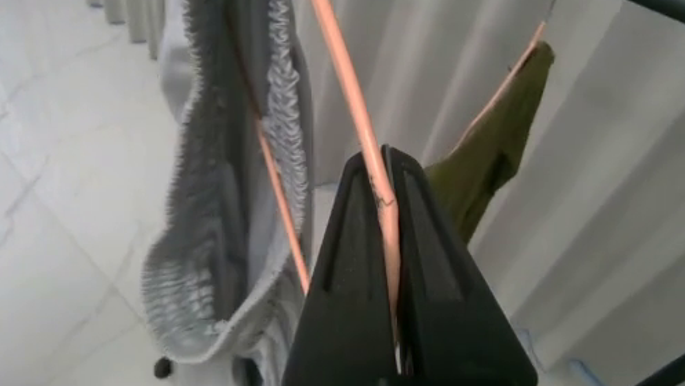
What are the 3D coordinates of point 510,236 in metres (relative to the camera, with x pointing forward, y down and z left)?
(1.288, 0.123, -0.482)

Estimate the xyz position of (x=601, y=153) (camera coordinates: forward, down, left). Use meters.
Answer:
(0.999, -0.089, -0.584)

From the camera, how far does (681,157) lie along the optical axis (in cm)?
89.7

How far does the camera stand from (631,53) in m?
0.88

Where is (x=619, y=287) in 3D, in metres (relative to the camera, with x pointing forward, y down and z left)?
(1.098, 0.231, -0.679)

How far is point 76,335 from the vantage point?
1.15 metres

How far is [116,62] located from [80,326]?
133.4 centimetres

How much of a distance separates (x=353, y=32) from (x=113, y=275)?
3.287 feet

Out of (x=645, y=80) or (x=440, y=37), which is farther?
(x=440, y=37)

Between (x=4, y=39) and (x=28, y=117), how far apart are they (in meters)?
0.62

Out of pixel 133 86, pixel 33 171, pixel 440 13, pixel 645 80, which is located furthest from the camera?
pixel 133 86

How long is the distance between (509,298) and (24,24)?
2.44 metres

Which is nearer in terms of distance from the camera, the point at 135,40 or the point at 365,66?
the point at 365,66

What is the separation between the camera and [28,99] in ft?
5.72

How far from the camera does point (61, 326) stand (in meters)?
1.16

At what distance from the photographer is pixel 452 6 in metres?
1.10

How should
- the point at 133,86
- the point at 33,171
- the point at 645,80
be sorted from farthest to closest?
1. the point at 133,86
2. the point at 33,171
3. the point at 645,80

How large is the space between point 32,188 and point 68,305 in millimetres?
492

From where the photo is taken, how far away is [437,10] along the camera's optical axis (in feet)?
3.72

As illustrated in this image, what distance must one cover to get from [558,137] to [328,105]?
2.407 ft

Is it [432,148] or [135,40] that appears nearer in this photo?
[432,148]

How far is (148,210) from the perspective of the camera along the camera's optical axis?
1498mm

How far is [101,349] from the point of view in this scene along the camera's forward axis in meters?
1.15
